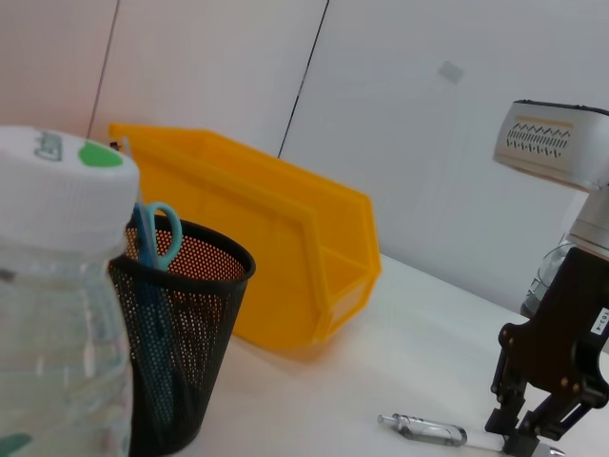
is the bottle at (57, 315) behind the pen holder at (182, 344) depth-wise No.
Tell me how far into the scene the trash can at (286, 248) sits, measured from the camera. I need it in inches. It's 16.1 inches away.
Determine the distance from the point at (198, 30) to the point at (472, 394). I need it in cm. Best guess: 43.3 centimetres.
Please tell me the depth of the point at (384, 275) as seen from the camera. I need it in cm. It's about 73.3 centimetres away.
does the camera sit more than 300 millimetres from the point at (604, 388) Yes.
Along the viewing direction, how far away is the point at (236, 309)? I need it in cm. The point at (236, 309) sits about 31.1 centimetres away.
